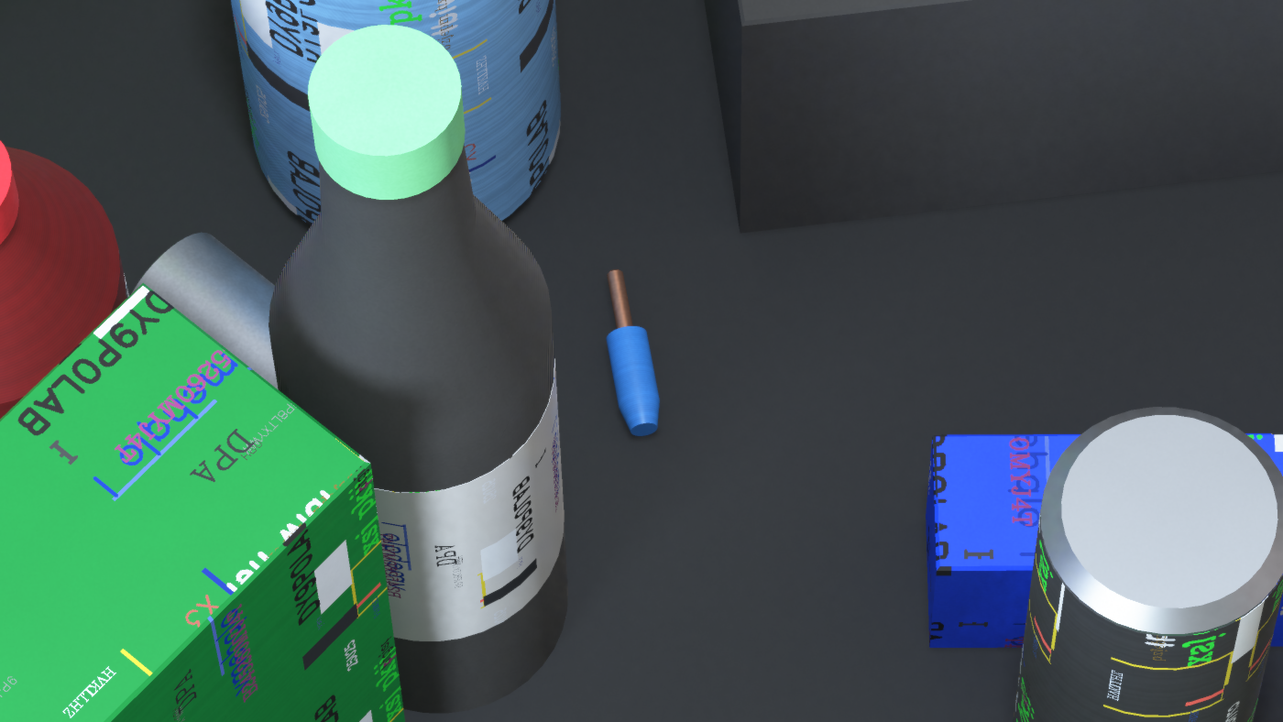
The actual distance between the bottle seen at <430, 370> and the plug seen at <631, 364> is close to 6.7 inches.
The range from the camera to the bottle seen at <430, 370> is 40.7 inches.
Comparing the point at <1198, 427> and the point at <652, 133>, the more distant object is the point at <652, 133>.
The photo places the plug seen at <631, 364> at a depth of 47.3 inches.
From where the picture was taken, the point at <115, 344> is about 40.7 inches away.
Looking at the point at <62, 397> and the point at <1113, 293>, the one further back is the point at <1113, 293>.
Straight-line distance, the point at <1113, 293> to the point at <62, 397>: 11.9 inches.
